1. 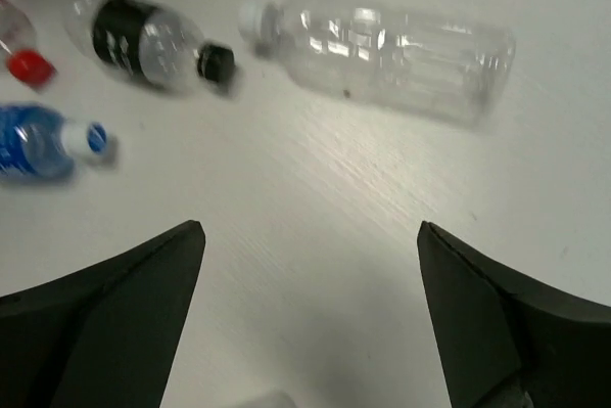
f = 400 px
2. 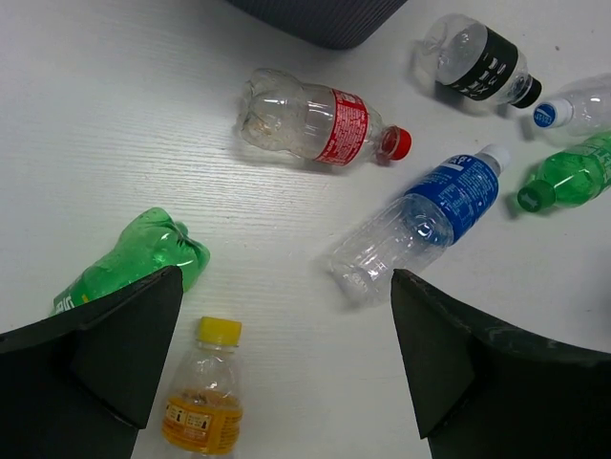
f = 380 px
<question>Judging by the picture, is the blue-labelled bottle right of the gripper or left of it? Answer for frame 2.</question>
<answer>right</answer>
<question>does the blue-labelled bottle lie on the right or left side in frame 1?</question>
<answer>left</answer>
